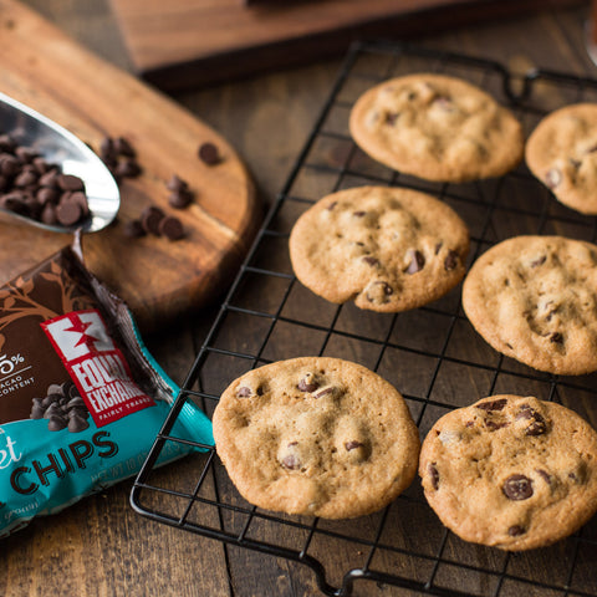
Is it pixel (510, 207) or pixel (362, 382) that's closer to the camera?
pixel (362, 382)

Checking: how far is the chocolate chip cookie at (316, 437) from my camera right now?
37.7 cm

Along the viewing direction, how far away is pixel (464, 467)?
37.2 cm

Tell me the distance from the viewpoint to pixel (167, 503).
39.9 cm

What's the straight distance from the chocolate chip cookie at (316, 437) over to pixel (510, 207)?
17.7 cm

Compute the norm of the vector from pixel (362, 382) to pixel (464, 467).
5.1 cm

